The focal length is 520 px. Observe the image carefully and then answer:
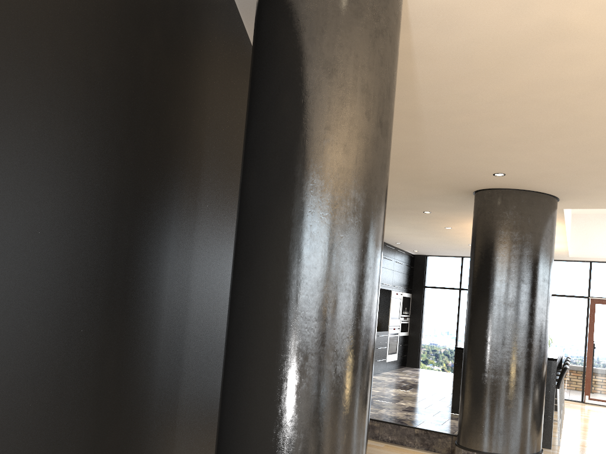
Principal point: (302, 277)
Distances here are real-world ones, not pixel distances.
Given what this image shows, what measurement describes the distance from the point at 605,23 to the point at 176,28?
5.71 ft

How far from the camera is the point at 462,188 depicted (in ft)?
17.0

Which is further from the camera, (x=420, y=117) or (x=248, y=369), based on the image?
(x=420, y=117)

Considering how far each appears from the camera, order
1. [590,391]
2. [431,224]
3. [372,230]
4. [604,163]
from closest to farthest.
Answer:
[372,230] → [604,163] → [431,224] → [590,391]

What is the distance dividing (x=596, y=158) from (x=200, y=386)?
133 inches

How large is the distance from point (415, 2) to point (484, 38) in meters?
0.43

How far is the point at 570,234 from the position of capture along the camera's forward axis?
983cm

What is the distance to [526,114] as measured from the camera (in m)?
3.17

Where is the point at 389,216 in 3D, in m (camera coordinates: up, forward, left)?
(0.83, 7.07, -1.17)

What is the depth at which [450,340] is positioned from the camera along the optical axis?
11.3 meters

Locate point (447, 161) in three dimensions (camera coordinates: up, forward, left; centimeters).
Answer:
(95, 427, -118)

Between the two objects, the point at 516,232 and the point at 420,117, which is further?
the point at 516,232

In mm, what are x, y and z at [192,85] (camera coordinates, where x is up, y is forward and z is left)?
(645, 1757, 373)

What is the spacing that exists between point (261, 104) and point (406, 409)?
18.3 feet

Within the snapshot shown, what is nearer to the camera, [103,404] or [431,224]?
[103,404]

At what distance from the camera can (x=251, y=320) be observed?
173 cm

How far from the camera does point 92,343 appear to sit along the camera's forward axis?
1219 millimetres

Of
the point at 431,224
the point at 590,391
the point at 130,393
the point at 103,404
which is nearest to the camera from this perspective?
the point at 103,404

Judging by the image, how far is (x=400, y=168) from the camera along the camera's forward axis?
4628 millimetres

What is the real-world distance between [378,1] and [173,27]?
709 mm

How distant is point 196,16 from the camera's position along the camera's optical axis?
1749mm

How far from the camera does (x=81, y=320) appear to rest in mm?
1162

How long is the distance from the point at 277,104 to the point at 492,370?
399 cm
